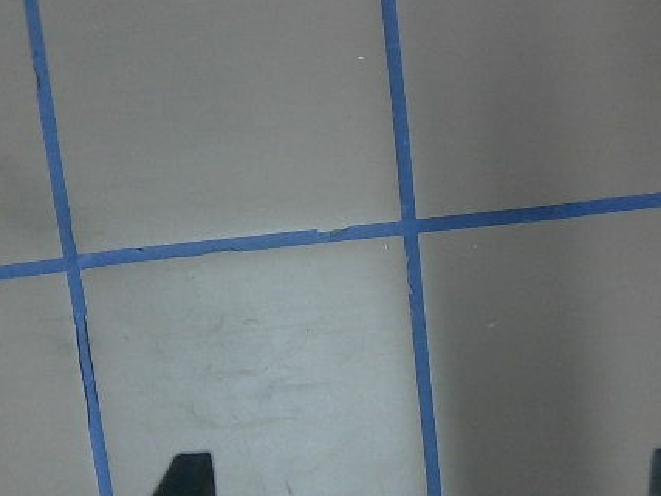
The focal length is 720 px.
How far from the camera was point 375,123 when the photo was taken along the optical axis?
0.495 meters

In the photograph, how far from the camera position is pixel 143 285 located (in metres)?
0.522

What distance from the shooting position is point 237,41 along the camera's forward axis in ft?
1.644

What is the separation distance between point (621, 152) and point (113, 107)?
0.346 meters

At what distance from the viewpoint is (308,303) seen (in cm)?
51.0

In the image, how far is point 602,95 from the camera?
0.478 metres

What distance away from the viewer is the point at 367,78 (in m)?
0.493

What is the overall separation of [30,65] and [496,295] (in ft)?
1.168

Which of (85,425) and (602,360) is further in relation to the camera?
(85,425)

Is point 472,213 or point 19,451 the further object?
point 19,451

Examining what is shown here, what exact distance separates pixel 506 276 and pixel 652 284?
100 millimetres

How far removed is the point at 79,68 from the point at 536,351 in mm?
369

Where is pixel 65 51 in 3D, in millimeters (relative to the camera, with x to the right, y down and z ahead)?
(-179, -133, 513)

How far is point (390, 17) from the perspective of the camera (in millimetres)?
489

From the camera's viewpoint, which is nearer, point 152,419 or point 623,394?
point 623,394

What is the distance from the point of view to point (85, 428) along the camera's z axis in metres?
0.535

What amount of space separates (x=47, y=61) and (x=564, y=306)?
39.2 centimetres

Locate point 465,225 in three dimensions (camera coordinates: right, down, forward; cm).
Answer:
(9.3, -1.5, 49.4)

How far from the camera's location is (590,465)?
0.498 m

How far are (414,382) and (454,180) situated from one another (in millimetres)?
144

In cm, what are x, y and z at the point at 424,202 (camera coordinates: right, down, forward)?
(6.5, -3.1, 49.6)
